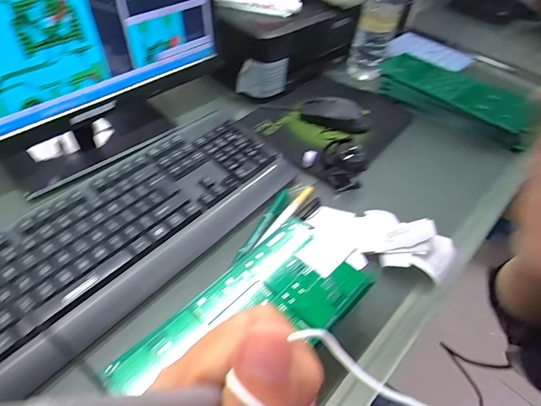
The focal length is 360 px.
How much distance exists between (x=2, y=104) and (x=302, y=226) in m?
0.352

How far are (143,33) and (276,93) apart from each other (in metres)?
0.247

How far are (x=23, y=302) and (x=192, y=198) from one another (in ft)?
0.649

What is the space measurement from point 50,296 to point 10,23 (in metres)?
0.276

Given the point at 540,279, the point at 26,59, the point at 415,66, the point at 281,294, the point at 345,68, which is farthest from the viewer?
the point at 345,68

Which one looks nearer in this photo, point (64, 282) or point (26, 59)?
point (64, 282)

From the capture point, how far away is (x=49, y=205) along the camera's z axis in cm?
39.1

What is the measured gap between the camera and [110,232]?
0.383 metres

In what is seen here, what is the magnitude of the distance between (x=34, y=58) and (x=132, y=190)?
175 mm

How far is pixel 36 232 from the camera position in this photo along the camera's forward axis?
0.369 metres

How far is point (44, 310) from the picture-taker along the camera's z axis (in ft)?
1.061

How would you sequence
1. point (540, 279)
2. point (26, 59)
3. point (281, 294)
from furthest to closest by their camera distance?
point (26, 59), point (281, 294), point (540, 279)

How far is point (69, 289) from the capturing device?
338 mm

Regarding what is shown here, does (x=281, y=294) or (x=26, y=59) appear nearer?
(x=281, y=294)

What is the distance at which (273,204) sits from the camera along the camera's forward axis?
46.6 centimetres

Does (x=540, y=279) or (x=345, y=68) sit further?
(x=345, y=68)

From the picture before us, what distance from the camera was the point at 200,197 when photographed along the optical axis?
17.18 inches

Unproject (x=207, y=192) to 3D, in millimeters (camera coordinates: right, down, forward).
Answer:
(-77, -12, 442)

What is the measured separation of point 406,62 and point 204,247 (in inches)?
19.63

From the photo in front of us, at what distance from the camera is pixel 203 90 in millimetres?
629

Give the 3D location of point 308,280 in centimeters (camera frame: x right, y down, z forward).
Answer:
(3.5, 7.3, 34.2)

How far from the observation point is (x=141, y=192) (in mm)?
426

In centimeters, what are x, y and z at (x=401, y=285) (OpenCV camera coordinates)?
(14.7, 9.2, 41.7)
